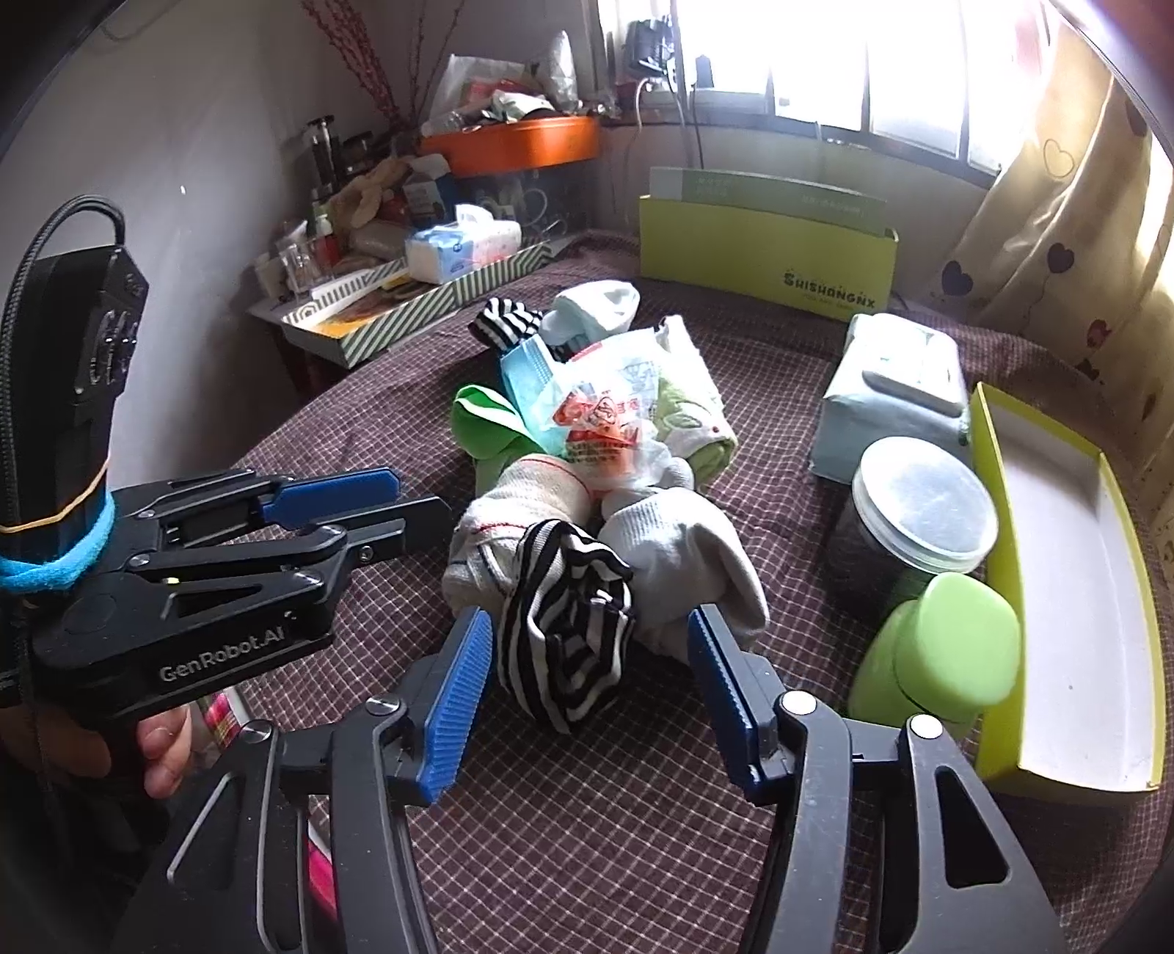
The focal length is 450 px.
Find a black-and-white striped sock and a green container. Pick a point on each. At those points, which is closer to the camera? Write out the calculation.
Black-and-white striped sock: at (569, 617), depth ≈ 15.5 cm
Green container: at (943, 657), depth ≈ 10.2 cm
Comparison: 10.2 < 15.5
Closer: green container
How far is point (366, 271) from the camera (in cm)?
58.7
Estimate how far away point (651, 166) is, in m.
0.574
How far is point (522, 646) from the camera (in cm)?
14.7
